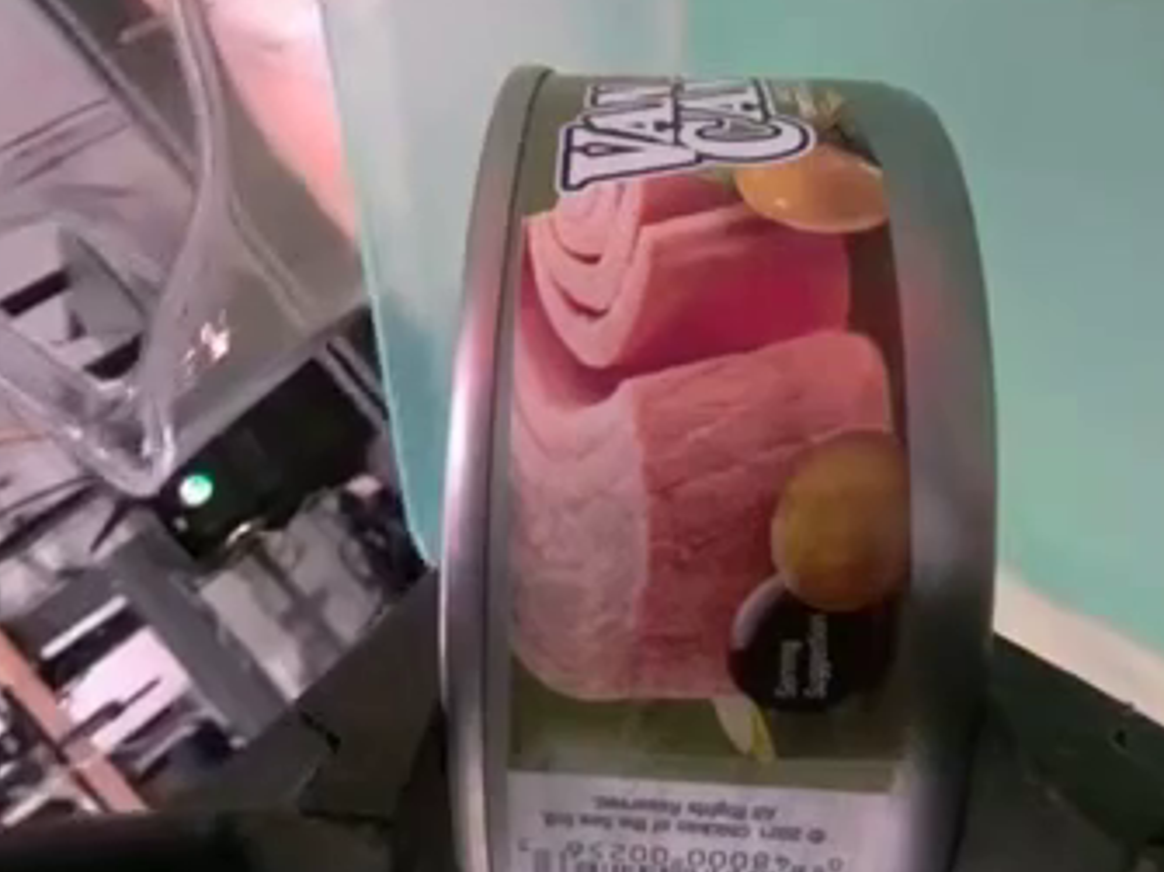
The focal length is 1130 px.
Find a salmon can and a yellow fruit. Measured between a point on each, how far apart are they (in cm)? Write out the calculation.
Salmon can: at (720, 557), depth: about 7.5 cm
Yellow fruit: at (842, 498), depth: about 7.5 cm
Difference in the image plane: about 0.9 cm
Depth difference = 7.5 - 7.5 = 0.0 cm
Total distance = sqrt(difference in the image plane^2 + depth difference^2) = sqrt(0.9^2 + 0.0^2) = 0.9 cm
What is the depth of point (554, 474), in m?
0.08
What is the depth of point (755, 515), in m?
0.07
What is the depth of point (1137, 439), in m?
0.17
